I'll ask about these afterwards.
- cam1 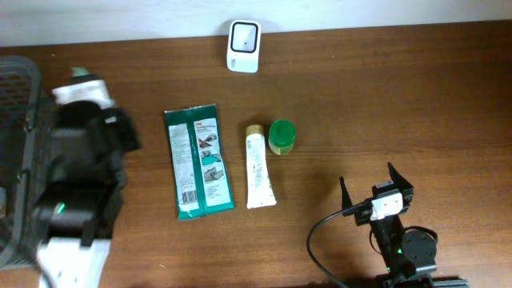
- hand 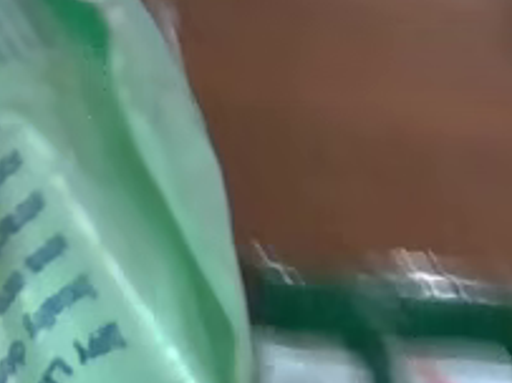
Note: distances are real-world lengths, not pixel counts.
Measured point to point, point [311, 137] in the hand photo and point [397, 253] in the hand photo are 3 inches apart.
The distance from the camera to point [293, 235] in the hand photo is 19 inches.
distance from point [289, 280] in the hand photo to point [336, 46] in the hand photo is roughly 7 inches
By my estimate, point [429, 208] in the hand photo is 20 inches from the camera.
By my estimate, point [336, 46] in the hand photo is 21 inches from the camera.
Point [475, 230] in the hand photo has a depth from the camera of 19 inches.
